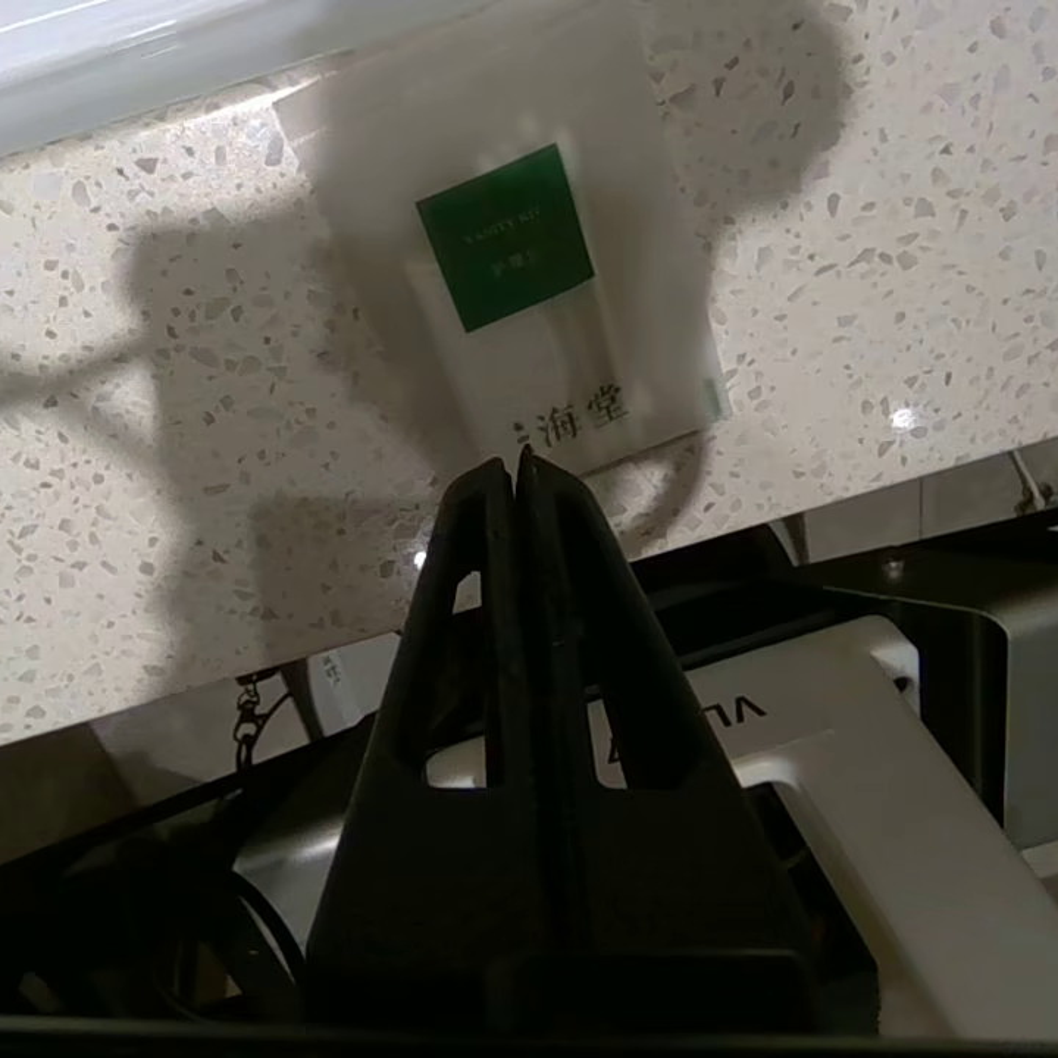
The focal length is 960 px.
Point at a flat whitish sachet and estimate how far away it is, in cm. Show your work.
Location: (523, 278)
Edge pixels: (439, 268), (576, 211)
Size in the image = sqrt((576 - 439)^2 + (268 - 211)^2) = 148 px
Actual size ≈ 2.9 cm
Depth = focal length * actual size / size in the image = 960 * 2.9 / 148 = 18.8 cm
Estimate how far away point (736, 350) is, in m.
0.212
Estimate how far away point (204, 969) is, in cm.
39.2
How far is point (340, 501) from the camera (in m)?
0.219
